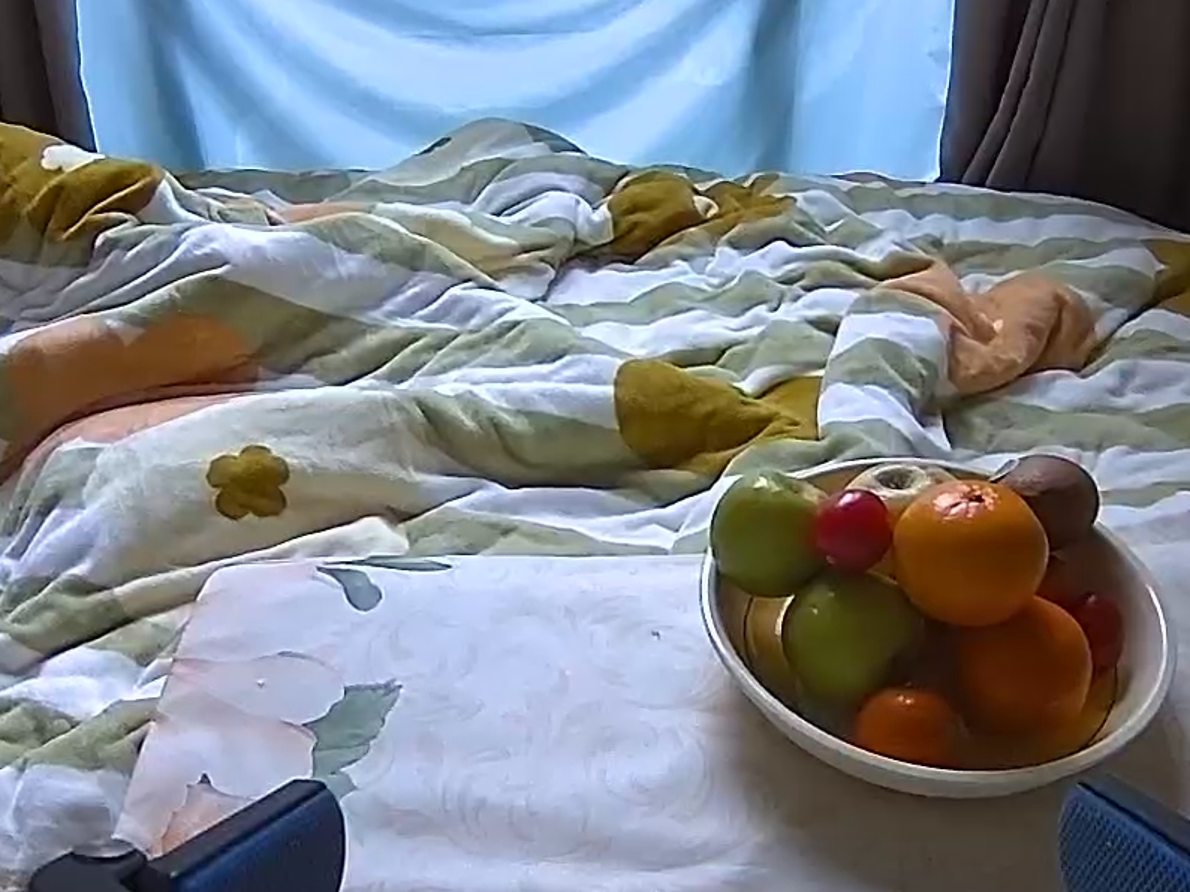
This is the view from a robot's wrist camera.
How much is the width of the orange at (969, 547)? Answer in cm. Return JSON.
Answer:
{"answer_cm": 5.4}
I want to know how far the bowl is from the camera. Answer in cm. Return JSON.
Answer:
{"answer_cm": 42.0}
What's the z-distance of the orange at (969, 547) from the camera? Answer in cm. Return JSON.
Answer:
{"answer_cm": 37.8}
